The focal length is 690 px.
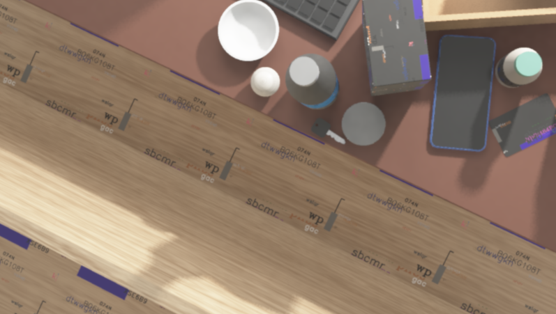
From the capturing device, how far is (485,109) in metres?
0.92

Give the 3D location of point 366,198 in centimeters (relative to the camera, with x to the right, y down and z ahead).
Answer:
(22.1, 10.4, 172.0)

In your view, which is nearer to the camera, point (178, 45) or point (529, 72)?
point (529, 72)

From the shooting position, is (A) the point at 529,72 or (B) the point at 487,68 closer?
(A) the point at 529,72

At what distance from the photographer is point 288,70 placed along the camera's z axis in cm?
81.1

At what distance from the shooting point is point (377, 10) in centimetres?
78.7

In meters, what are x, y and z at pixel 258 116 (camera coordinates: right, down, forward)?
(-0.049, -0.102, 1.748)

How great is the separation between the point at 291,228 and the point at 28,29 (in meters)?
0.87

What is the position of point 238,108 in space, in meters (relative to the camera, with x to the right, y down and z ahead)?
(-0.099, -0.124, 1.753)

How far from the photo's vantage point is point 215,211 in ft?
4.82

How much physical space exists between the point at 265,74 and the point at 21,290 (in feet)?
4.00

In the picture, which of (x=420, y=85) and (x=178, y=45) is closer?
(x=420, y=85)

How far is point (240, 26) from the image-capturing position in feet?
3.15

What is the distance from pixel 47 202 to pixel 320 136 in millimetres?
396

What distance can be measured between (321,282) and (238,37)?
52.6 centimetres

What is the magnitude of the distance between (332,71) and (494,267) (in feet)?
3.48

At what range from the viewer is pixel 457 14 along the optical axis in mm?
856

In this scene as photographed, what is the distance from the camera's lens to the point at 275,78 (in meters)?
0.93

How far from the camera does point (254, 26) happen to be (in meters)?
0.96

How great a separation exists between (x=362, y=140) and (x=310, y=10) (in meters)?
0.19

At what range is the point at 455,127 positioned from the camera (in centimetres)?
92.5
